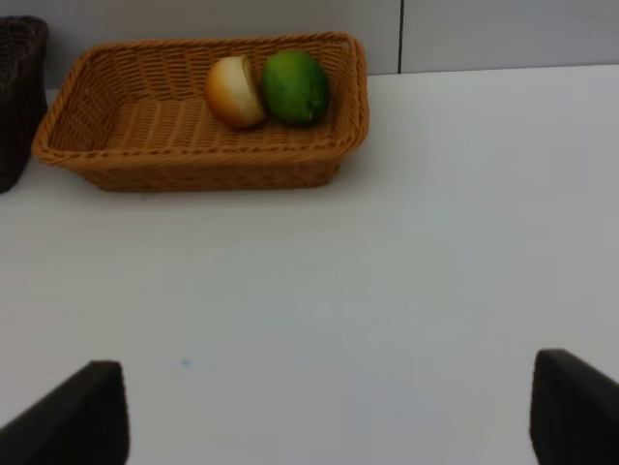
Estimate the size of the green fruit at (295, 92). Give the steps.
Physical size ~ 6.7 cm
Opposite edges: (295, 50), (295, 124)
Size in the image = 124 - 50 = 74 px
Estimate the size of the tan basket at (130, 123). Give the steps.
Physical size ~ 27.8 cm
Opposite edges: (41, 122), (368, 108)
Size in the image = sqrt((368 - 41)**2 + (122 - 108)**2) = 327 px
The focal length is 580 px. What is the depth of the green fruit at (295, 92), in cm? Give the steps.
Depth = focal length * physical size / size in the image = 580 * 6.7 / 74 = 52.5 cm
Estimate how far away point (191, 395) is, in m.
0.383
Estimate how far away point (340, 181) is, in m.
0.517
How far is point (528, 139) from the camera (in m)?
0.535
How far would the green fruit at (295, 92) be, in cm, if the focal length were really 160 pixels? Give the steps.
Depth = focal length * physical size / size in the image = 160 * 6.7 / 74 = 14.5 cm
